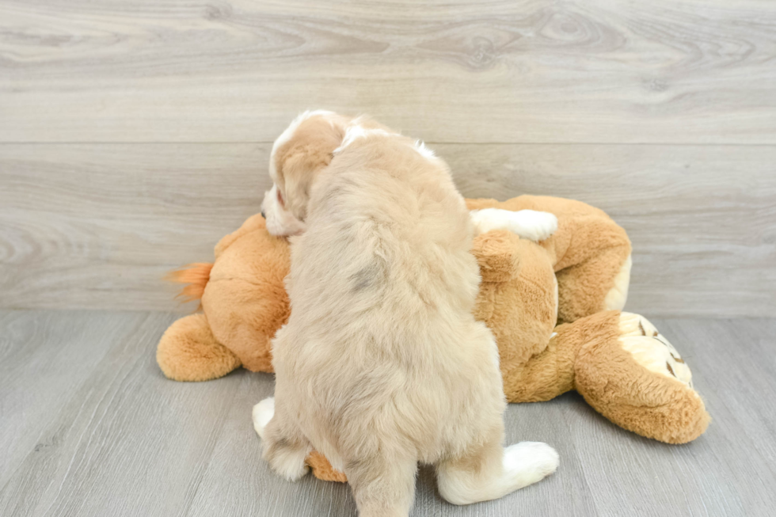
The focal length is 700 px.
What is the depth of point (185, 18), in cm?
65.2
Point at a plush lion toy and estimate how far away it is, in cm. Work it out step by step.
Pixel: (513, 302)
Opposite edges: (184, 294), (675, 350)
Apparent span = sqrt((675 - 184)**2 + (350 - 294)**2) = 494 px
Actual span ~ 43.0 cm
Depth = focal length * actual span / apparent span = 700 * 43.0 / 494 = 60.9 cm
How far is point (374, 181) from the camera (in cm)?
48.2
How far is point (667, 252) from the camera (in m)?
0.719
